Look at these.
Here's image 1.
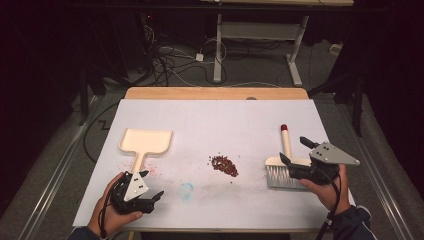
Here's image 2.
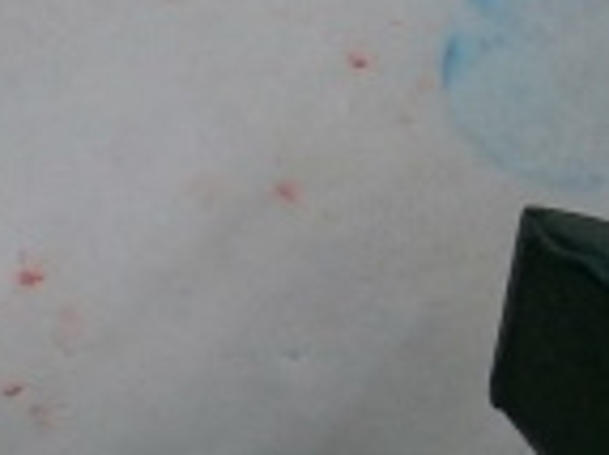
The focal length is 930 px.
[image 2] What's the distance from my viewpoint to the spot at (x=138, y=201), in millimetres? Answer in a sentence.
The spot at (x=138, y=201) appears at a camera distance of 160 mm.
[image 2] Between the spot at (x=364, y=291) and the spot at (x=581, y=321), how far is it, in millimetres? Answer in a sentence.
The distance from the spot at (x=581, y=321) to the spot at (x=364, y=291) is 53 mm.
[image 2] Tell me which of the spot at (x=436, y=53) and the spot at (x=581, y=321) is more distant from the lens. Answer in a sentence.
Out of the spot at (x=436, y=53) and the spot at (x=581, y=321), the one further from the camera is the spot at (x=436, y=53).
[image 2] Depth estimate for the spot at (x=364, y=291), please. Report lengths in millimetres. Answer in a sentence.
From the lens, the spot at (x=364, y=291) is about 147 mm away.
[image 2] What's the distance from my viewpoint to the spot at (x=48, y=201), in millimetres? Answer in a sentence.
Judging by eye, the spot at (x=48, y=201) is 162 mm from the camera.
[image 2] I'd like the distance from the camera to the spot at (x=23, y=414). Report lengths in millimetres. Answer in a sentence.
Looking through the camera, the spot at (x=23, y=414) is about 140 mm away.
